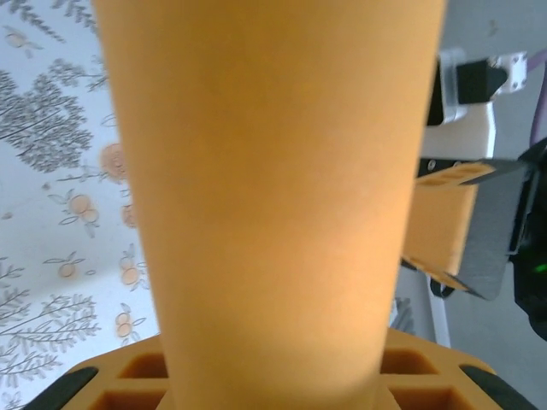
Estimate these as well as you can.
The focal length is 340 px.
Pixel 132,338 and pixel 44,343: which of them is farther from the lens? Pixel 132,338.
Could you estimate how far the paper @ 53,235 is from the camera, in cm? 20.4 centimetres.
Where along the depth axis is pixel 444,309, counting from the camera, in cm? 71.5 centimetres.
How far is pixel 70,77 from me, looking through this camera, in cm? 22.0 centimetres.
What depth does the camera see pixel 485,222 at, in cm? 12.8 centimetres.
